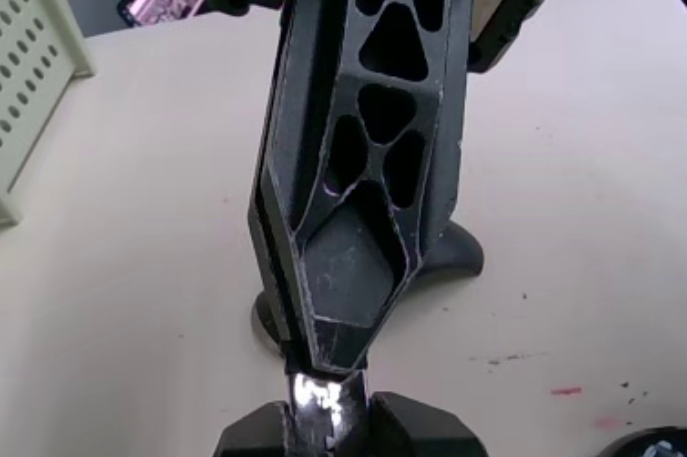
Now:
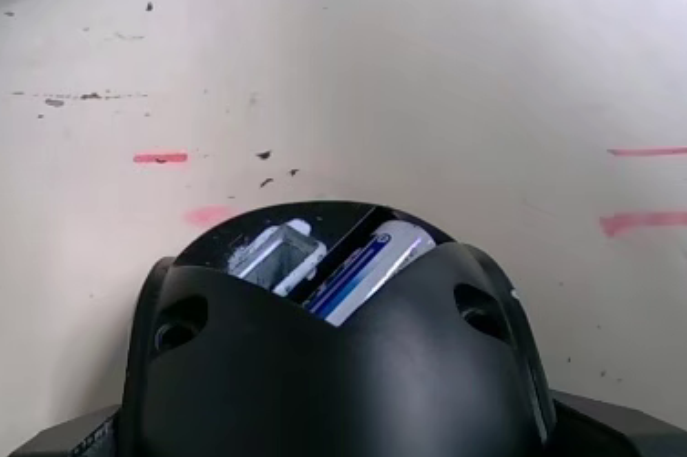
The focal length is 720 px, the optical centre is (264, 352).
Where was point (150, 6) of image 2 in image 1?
[524, 296]
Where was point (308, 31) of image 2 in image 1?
[626, 302]
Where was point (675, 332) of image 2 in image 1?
out of view
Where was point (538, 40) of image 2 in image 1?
out of view
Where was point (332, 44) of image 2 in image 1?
[643, 310]
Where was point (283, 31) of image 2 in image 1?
[610, 304]
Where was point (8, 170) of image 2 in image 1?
[485, 405]
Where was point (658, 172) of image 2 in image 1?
out of view
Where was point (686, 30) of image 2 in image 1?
out of view
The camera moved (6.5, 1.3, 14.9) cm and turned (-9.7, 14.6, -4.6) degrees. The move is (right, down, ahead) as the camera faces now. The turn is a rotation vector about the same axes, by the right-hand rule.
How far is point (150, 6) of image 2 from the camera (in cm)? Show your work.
Match in image 1: (524, 296)
Lens distortion: small
Without the rotation = (524, 296) rotated by (9.7, -14.6, 4.6) degrees = (342, 190)
Parallax in x = 342 - 150 = 192 px
Pixels from centre = 342 - 264 = 78 px
Depth = (focal length * move right - pixels from centre * move ahead) / parallax = (720 * 6.5 - 78 * 14.9) / 192 = (4680 - 1162.2) / 192 = 3517.8 / 192 = 18.3 cm
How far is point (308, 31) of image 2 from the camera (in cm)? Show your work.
Match in image 1: (626, 302)
Lens distortion: small
Without the rotation = (626, 302) rotated by (9.7, -14.6, 4.6) degrees = (431, 207)
Parallax in y = 207 - 31 = 176 px
Pixels from centre = 207 - 352 = -145 px
Depth = (focal length * move down - pixels from centre * move ahead) / parallax = (720 * 1.3 - (-145) * 14.9) / 176 = (936 - (-2160.5)) / 176 = 3096.5 / 176 = 17.6 cm
